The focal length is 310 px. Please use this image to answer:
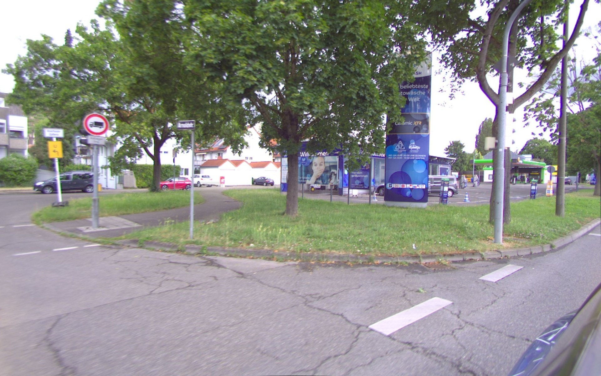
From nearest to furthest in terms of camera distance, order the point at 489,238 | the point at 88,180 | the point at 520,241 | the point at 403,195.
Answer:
the point at 520,241
the point at 489,238
the point at 403,195
the point at 88,180

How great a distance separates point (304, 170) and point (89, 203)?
1048cm

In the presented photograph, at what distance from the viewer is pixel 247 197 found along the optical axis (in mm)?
17133

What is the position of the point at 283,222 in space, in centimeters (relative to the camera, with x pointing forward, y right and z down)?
(848, -35, 101)

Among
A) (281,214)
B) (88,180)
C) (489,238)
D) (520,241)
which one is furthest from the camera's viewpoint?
(88,180)

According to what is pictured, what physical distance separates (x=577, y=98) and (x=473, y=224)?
103 ft

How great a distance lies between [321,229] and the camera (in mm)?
8054

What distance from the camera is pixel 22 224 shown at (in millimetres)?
9255

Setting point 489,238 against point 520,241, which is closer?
point 520,241

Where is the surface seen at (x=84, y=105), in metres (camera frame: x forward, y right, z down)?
(14.52, -9.90, -3.56)

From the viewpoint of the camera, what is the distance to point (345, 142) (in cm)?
944

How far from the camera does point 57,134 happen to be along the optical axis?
1201 cm

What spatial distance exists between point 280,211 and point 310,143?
454cm

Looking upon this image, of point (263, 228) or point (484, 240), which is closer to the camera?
point (263, 228)

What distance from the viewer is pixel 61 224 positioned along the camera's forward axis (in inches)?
356

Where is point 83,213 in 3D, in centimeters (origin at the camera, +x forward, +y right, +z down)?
(1052, -723, 95)

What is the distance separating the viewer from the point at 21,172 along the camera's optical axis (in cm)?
2823

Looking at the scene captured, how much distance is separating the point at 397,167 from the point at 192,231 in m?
11.1

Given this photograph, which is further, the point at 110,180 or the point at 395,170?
the point at 110,180

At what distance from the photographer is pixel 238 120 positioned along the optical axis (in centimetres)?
1292

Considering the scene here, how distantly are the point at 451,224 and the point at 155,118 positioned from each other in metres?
15.4

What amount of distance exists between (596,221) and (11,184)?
133 ft

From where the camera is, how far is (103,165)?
16.3 m
